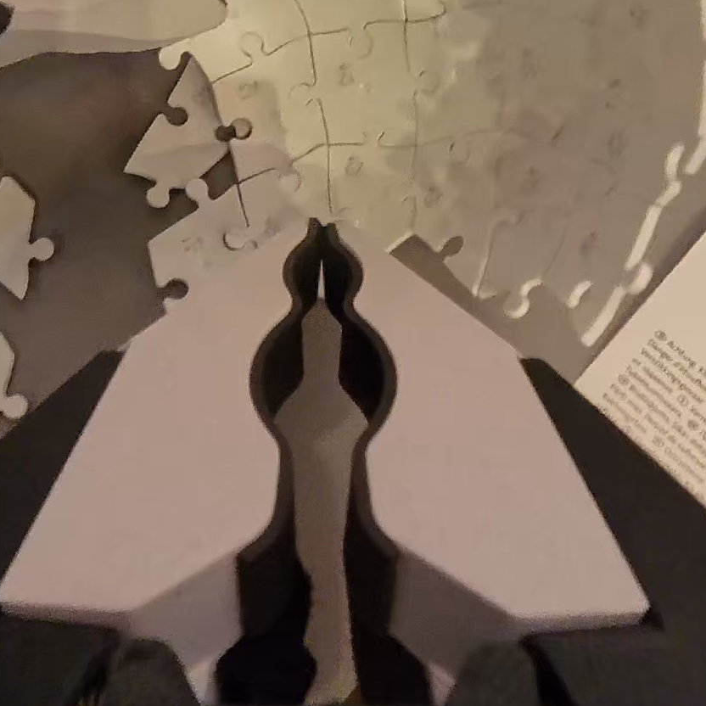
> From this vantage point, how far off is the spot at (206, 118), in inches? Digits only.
6.9
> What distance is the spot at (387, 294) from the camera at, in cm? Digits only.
10.9
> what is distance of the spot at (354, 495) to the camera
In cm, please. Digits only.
7.8
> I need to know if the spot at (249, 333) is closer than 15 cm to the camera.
yes
